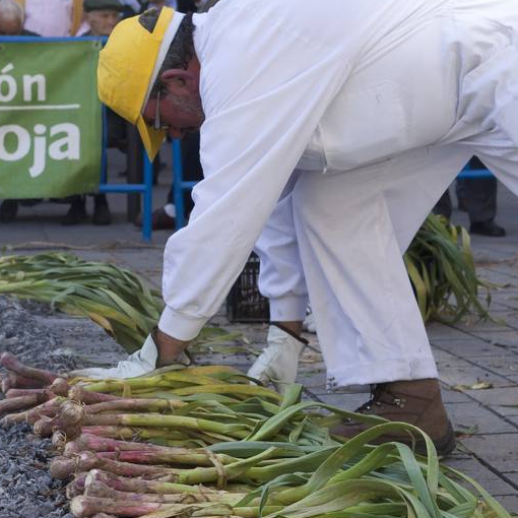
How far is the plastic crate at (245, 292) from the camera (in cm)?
690.6
